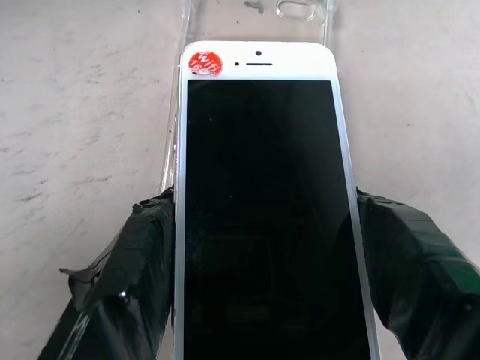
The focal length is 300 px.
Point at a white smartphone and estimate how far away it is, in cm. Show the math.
Pixel: (301, 251)
Edge pixels: (175, 200), (355, 200)
Apparent size = 355 - 175 = 180 px
Physical size: about 5.5 cm
Distance from the camera = focal length * physical size / apparent size = 300 * 5.5 / 180 = 9.2 cm
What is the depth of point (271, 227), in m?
0.087
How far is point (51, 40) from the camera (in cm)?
11.2
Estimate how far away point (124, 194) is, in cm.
10.6
